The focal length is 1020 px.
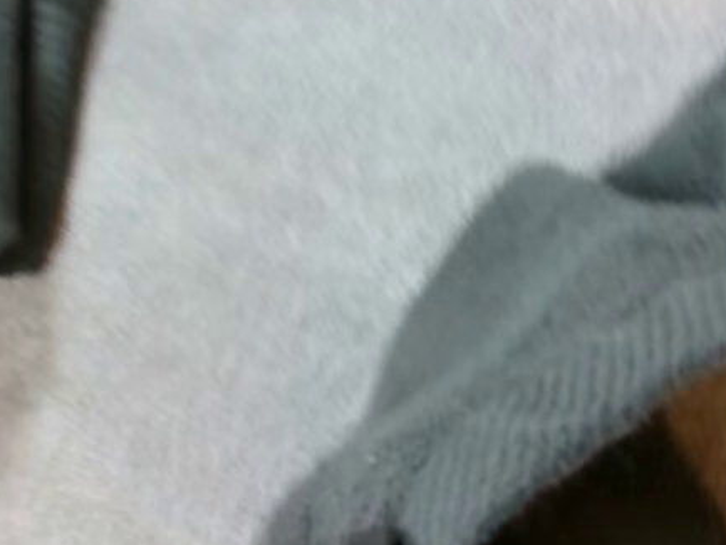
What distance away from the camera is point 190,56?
37.6 centimetres

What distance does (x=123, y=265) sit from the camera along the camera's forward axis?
0.377 meters

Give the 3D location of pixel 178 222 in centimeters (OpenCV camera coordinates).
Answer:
(-6.6, -1.8, 36.9)

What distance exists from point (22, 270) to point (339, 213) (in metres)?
0.137

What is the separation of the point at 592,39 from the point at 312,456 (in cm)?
15.7

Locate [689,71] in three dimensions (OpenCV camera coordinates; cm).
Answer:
(9.2, -5.6, 28.6)

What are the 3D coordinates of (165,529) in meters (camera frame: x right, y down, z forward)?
(-0.068, 0.088, 0.354)

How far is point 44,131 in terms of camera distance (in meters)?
0.377

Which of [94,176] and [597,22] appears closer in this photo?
[597,22]

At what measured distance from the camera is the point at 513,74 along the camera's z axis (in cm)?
31.5

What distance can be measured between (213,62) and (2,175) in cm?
8.4

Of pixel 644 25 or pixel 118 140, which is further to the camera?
pixel 118 140

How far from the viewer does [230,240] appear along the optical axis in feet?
1.173

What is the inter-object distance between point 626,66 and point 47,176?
213mm

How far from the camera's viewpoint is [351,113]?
0.343 metres

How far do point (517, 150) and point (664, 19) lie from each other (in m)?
0.056

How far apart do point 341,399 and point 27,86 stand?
165 millimetres

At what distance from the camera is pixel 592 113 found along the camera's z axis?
30.0 centimetres

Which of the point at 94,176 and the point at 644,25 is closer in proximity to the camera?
the point at 644,25

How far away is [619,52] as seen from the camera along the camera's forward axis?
0.974 ft

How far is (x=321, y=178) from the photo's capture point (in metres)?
0.345
